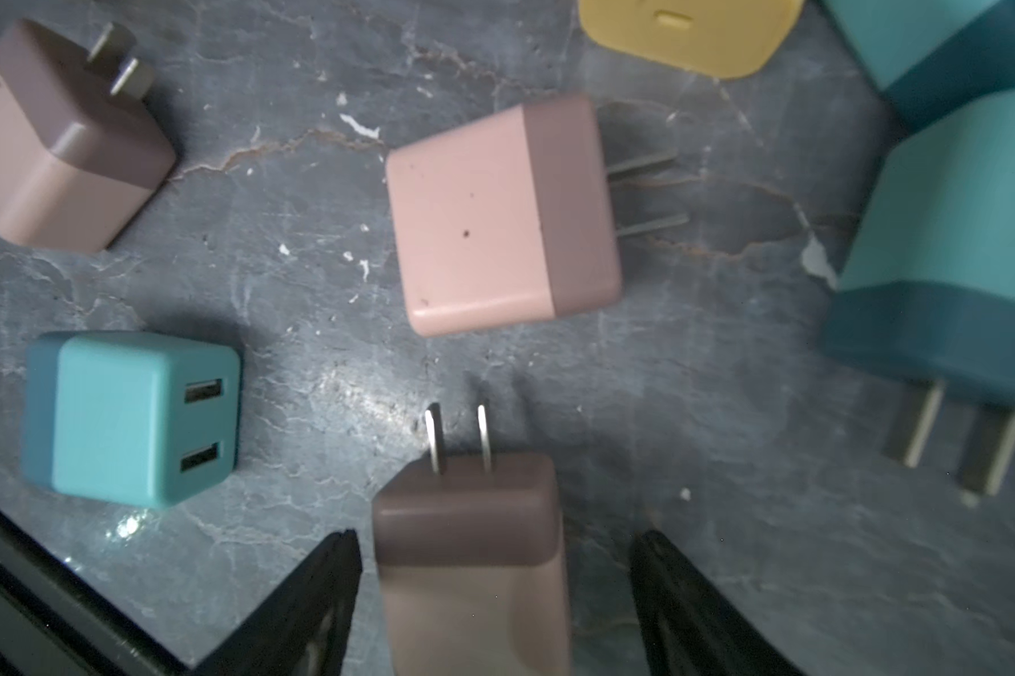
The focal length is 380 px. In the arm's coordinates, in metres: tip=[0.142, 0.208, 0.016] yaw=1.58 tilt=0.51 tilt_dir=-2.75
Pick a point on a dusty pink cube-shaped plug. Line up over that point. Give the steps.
Dusty pink cube-shaped plug: pixel (471, 560)
Where the gripper would land: (497, 550)
Gap right in the picture ≈ -0.003 m
Gap up in the picture ≈ 0.006 m (measured in the arm's xy plane; from this camera angle, the point appears below the landing spot)
Picture right, in the arm's axes = (cos(yaw), sin(yaw)) = (cos(1.58), sin(1.58)) = (-0.009, 1.000)
Picture up, in the arm's axes = (-sin(yaw), cos(yaw)) = (-1.000, -0.009)
Move = gap right × picture right + gap up × picture up = -0.003 × (-0.009, 1.000) + 0.006 × (-1.000, -0.009) = (-0.006, -0.003) m
New position = tip + move = (0.142, 0.208) + (-0.006, -0.003) = (0.136, 0.205) m
Distance to move = √((-0.006)² + (-0.003)²) = 0.007 m
Lined up to begin with (within 0.02 m)? 0.007 < 0.02, so yes
